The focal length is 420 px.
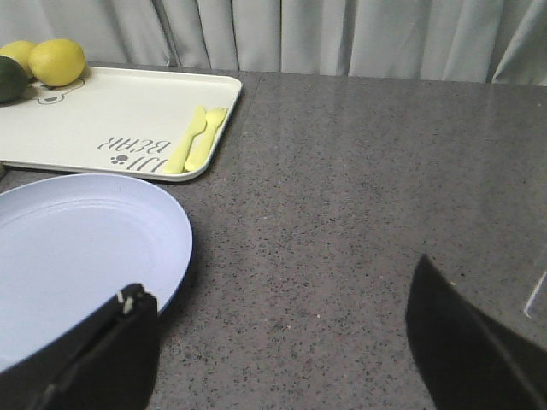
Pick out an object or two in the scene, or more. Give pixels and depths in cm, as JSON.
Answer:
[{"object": "tray", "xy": [112, 120], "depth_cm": 57.0}]

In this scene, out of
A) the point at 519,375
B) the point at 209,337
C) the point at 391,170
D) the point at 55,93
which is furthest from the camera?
the point at 55,93

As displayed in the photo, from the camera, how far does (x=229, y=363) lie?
30.4 centimetres

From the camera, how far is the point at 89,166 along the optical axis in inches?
19.19

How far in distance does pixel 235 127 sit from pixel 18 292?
1.036 ft

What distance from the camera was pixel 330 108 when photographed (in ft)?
1.989

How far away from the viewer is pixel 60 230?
404 millimetres

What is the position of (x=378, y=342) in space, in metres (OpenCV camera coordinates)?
(0.080, 0.110, 0.316)

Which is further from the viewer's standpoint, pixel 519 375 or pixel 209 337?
pixel 209 337

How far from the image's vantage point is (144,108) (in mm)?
595

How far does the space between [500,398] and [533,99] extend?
678 millimetres

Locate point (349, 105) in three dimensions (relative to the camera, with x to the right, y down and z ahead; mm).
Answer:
(114, -130, 611)

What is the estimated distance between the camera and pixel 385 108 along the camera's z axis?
0.604 metres

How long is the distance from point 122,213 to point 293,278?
0.599 feet

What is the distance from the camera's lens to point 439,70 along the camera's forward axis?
67.0 cm

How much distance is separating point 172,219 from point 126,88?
33.9 centimetres

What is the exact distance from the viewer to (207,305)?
0.343 metres

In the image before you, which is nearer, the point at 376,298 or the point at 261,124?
the point at 376,298
